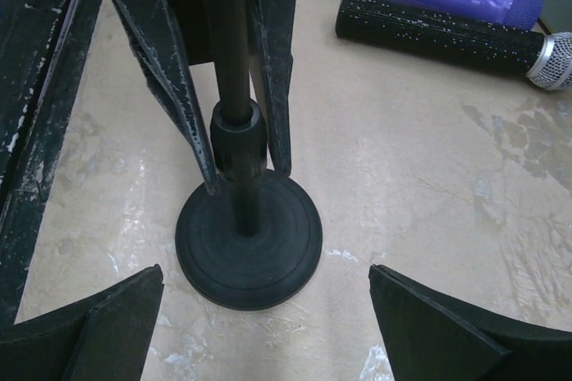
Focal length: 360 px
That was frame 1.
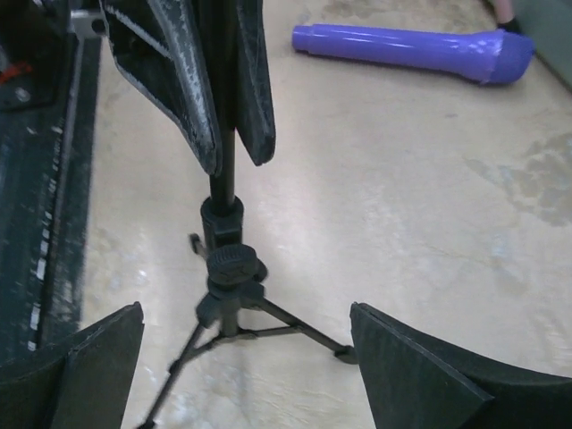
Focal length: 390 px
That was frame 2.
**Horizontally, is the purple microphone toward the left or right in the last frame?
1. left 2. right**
2. right

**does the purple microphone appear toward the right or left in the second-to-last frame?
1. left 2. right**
2. right

